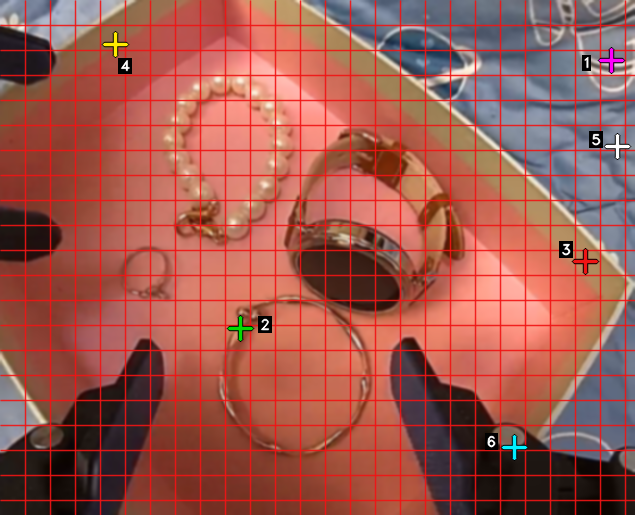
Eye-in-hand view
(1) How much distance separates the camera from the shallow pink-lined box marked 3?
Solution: 13.0cm
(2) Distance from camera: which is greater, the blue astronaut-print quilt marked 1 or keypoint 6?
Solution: the blue astronaut-print quilt marked 1
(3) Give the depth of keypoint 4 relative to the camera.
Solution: 15.2cm
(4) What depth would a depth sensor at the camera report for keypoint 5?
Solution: 15.8cm
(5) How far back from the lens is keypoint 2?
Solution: 15.4cm
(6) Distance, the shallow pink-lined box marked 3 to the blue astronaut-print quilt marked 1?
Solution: 8.2cm
